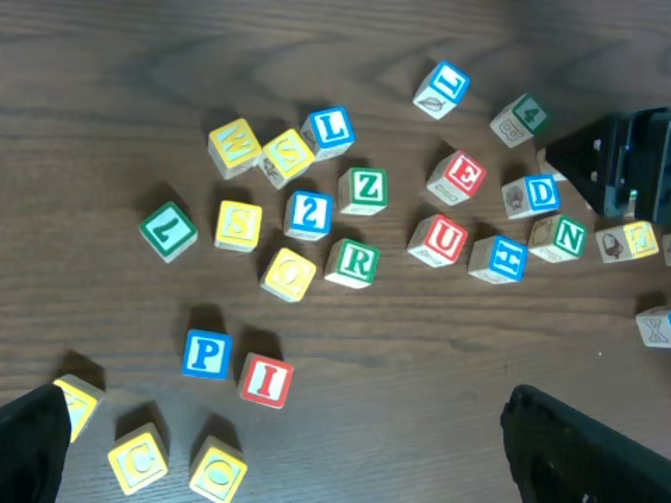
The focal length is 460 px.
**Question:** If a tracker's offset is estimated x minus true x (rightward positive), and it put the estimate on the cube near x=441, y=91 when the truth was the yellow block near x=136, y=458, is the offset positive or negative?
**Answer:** Positive.

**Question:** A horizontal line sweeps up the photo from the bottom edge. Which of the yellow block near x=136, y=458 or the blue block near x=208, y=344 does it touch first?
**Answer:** The yellow block.

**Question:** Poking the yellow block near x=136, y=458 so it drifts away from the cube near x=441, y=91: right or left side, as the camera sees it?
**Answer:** Right.

